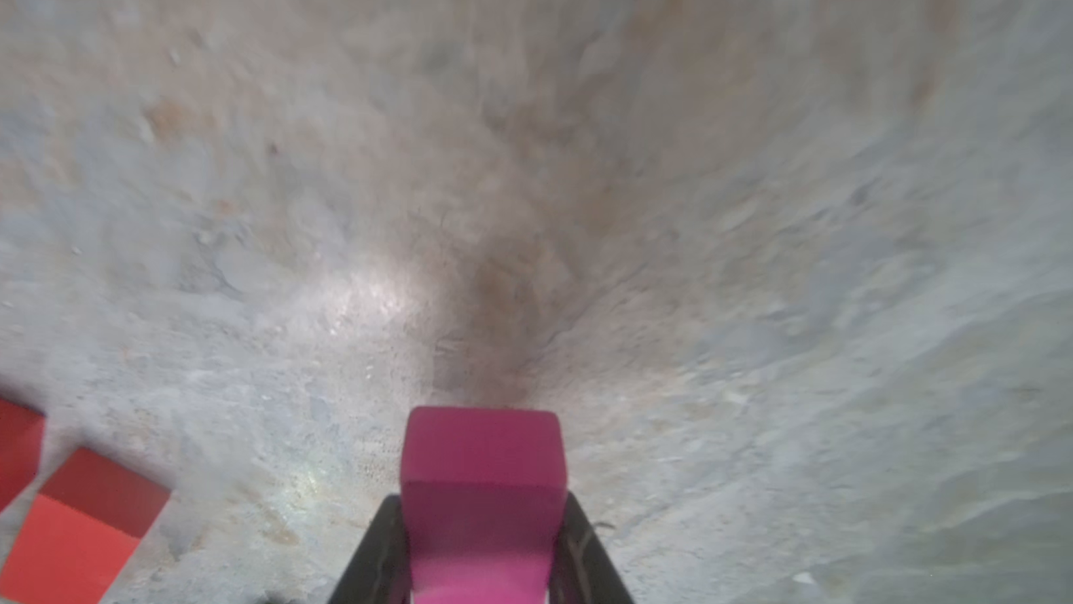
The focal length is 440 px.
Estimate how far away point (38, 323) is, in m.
0.115
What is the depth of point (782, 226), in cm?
9.3
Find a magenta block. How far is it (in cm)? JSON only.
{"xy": [484, 458], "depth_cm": 8.3}
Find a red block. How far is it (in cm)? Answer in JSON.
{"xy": [95, 510], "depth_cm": 12.5}
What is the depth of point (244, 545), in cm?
15.1
